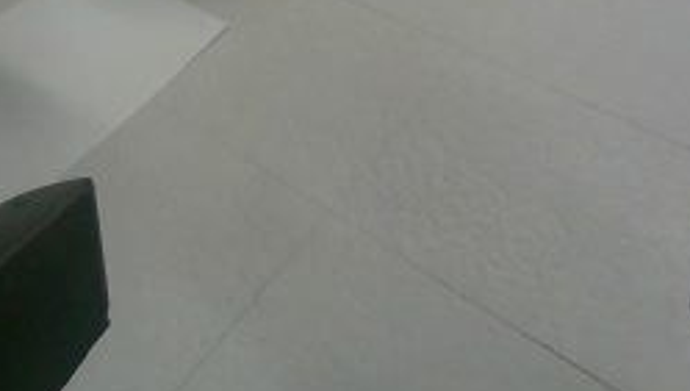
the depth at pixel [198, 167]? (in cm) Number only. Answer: 22.7
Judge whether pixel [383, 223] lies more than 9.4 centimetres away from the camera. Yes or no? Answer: Yes.
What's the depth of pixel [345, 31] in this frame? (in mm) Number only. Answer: 257
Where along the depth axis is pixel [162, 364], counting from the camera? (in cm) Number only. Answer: 19.1
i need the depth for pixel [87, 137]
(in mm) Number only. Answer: 239
